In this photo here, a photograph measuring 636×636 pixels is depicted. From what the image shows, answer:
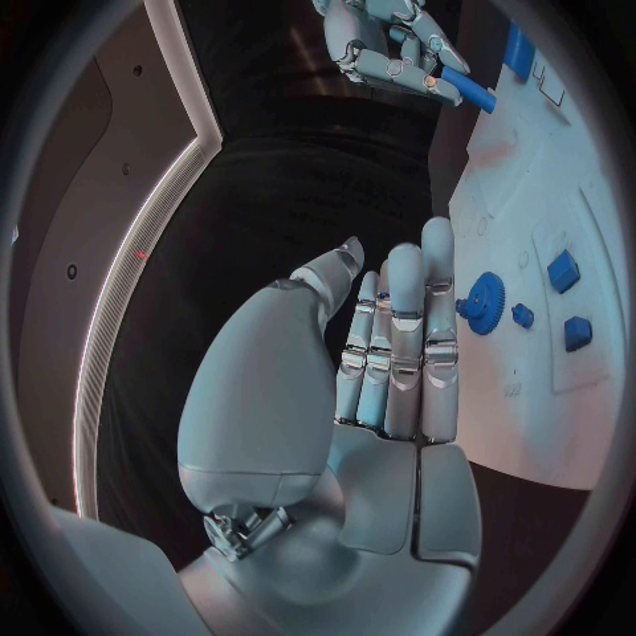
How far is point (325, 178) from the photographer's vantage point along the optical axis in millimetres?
863

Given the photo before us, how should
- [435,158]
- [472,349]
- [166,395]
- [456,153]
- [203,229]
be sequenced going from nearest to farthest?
[472,349]
[456,153]
[435,158]
[166,395]
[203,229]

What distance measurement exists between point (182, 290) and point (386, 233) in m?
1.066

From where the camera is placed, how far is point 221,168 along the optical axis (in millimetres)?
1038

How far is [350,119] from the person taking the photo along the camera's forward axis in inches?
33.07

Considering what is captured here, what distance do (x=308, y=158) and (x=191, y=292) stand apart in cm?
91.1

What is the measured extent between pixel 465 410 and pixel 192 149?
1.852 meters

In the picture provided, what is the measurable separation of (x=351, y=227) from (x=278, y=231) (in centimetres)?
34.3

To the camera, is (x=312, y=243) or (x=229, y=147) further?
(x=229, y=147)

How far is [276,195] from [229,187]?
15.04 inches

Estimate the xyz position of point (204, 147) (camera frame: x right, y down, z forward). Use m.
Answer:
(-0.959, -1.128, 1.040)

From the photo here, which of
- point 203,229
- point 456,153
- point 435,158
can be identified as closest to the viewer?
point 456,153

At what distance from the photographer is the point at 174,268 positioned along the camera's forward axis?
84.6 cm

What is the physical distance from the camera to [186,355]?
0.706 m

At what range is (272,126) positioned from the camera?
1021mm

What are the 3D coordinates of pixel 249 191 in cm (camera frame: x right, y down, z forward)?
(-41.7, -59.8, 91.1)

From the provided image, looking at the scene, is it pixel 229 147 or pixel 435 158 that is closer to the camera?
pixel 435 158

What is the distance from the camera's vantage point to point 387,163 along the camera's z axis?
854mm

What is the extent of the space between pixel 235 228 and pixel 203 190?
55.0cm

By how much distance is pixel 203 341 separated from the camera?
0.714 m

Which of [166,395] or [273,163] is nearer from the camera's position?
[166,395]

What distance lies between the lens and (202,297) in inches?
30.26

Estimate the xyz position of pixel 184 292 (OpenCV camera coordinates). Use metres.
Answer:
(-0.725, -0.108, 0.791)
